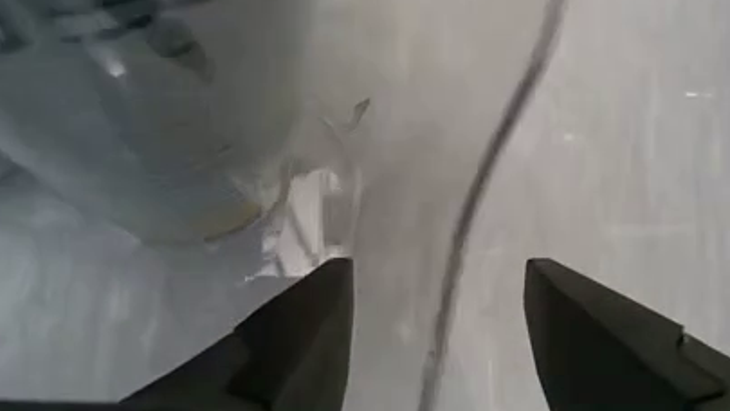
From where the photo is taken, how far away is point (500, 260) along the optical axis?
0.181 meters

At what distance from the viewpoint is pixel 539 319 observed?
97mm

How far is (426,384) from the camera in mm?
171

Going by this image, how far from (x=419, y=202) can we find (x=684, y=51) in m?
0.118

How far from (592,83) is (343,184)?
0.311 feet

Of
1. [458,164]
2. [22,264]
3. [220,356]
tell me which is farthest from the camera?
[458,164]

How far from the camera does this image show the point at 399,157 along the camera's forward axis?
181 millimetres

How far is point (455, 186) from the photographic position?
7.20 inches

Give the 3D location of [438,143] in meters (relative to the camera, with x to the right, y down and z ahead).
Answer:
(0.024, -0.020, 0.184)

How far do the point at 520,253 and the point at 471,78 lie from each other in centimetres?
5.9

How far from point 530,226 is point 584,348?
0.352ft

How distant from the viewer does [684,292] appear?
0.189m

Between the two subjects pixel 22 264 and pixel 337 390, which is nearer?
pixel 337 390

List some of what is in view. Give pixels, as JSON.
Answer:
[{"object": "dark cable", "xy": [491, 166]}]

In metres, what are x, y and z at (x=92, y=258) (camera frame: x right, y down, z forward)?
(-0.074, 0.014, 0.163)

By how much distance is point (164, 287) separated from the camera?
16.4cm

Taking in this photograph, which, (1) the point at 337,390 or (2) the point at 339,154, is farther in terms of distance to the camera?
(2) the point at 339,154

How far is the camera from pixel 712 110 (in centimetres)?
20.3
